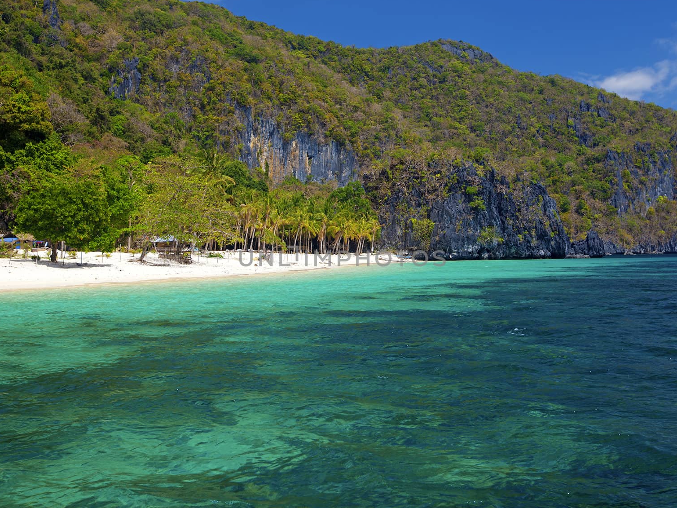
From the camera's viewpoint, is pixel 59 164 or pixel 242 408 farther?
pixel 59 164

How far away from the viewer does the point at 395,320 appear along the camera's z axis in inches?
664

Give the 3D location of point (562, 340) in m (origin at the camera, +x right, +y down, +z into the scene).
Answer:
(6.05, 2.34, 13.02)

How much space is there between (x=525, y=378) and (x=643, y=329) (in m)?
7.79

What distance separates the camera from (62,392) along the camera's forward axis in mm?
8215

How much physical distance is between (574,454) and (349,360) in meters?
5.60

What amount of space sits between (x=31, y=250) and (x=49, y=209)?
367 inches

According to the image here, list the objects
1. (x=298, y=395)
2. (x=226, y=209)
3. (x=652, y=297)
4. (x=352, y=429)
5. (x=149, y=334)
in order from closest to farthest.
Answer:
(x=352, y=429) → (x=298, y=395) → (x=149, y=334) → (x=652, y=297) → (x=226, y=209)

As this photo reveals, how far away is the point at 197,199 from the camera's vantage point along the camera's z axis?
158 feet

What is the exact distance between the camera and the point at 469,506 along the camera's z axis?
459 cm

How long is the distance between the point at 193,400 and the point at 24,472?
2.78 m

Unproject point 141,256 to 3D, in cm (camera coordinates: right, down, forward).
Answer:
(-1770, 25, 4355)

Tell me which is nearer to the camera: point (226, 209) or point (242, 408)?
point (242, 408)

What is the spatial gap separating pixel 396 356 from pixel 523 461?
5637 millimetres

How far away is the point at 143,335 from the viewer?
530 inches

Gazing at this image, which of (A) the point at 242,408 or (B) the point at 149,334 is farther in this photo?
(B) the point at 149,334

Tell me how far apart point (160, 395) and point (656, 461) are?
7079mm

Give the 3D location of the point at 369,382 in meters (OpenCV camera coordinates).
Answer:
(0.57, 2.38, 8.99)

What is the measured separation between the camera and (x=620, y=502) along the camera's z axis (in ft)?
15.3

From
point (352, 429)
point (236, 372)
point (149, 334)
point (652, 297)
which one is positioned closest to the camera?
point (352, 429)

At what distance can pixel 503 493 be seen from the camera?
483 centimetres

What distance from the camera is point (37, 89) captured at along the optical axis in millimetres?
60771

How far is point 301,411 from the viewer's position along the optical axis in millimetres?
7371
